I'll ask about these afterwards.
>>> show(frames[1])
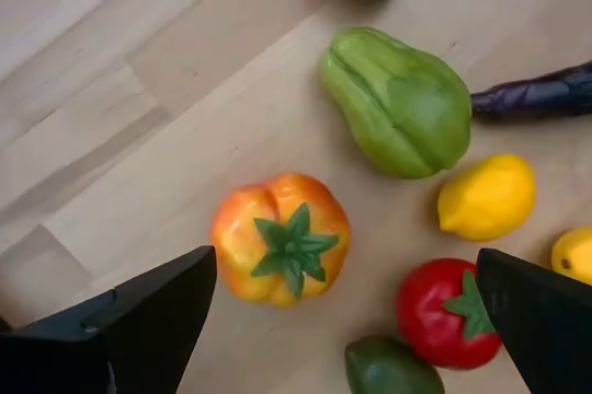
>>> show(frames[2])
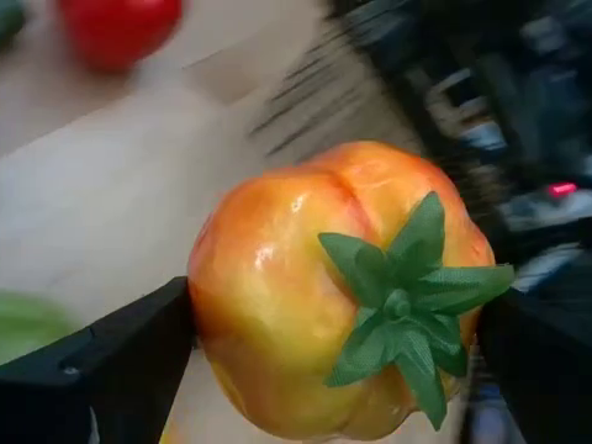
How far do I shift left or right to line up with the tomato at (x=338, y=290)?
right 0.1 cm
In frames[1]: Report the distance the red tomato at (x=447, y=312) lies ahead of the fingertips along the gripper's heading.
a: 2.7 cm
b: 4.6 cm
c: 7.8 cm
c
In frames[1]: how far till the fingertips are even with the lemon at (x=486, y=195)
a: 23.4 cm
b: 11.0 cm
b
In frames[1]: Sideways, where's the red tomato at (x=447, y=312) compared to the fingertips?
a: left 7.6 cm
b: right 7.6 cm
b
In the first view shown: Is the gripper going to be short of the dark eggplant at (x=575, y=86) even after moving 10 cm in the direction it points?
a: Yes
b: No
a
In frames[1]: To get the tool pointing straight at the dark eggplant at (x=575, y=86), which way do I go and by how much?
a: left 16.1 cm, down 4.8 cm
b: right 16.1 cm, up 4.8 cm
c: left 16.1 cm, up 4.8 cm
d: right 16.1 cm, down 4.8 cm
b
